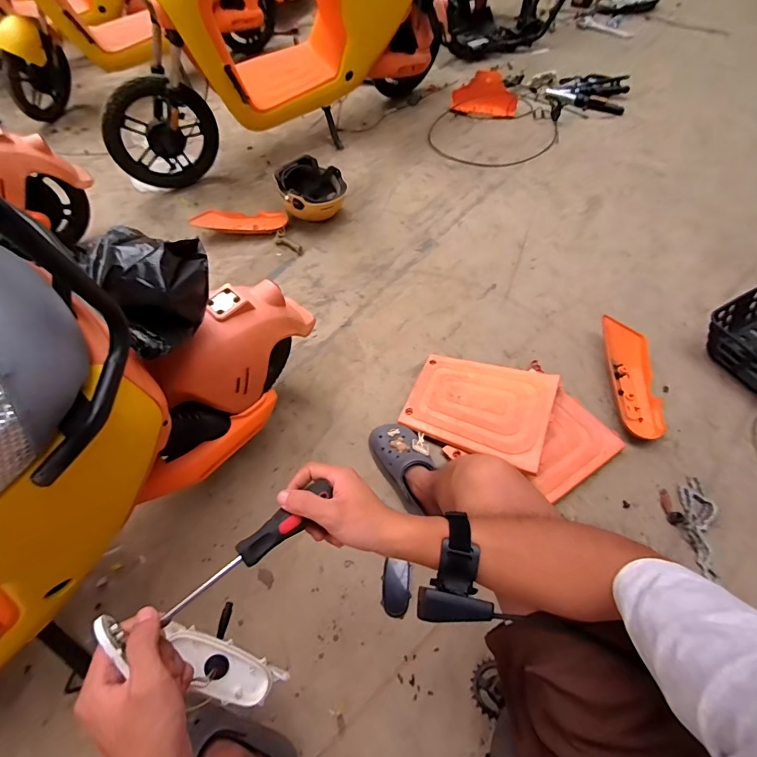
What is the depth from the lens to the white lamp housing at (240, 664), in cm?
44.4
